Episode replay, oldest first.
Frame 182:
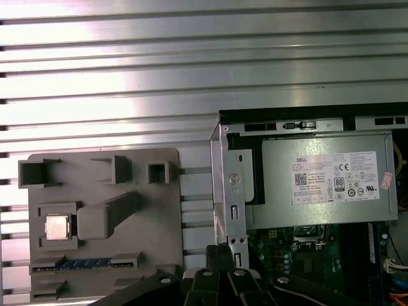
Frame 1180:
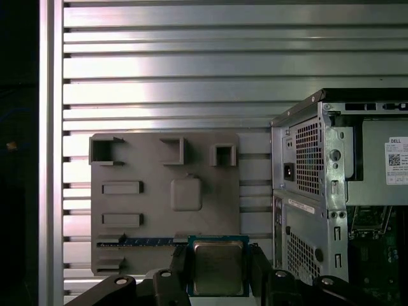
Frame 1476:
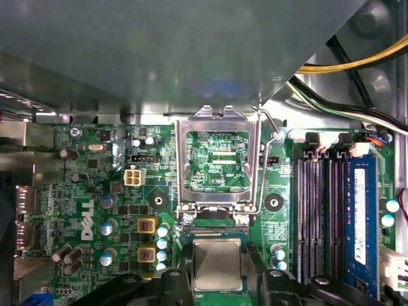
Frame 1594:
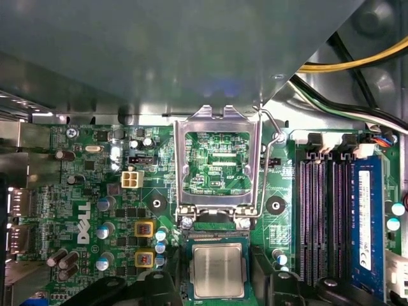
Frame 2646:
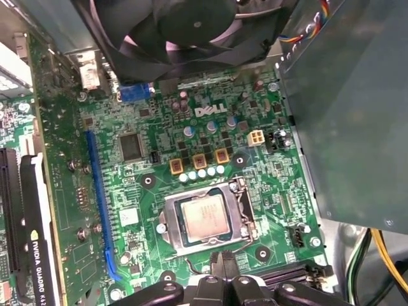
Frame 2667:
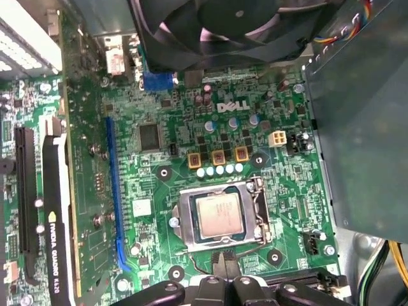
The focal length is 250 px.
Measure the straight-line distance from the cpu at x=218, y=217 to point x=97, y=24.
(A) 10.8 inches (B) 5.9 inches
B
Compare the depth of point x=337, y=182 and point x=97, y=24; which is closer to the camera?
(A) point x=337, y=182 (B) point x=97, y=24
B
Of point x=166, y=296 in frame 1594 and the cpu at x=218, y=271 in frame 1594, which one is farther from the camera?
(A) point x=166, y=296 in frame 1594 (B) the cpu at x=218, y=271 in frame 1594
B
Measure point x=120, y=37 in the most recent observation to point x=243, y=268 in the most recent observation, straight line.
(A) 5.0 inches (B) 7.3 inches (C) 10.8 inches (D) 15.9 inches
B
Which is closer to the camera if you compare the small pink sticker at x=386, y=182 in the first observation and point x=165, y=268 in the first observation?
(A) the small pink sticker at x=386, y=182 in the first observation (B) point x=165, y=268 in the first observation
A
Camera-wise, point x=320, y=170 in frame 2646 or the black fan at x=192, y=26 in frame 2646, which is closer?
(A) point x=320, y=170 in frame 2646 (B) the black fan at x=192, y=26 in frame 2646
B
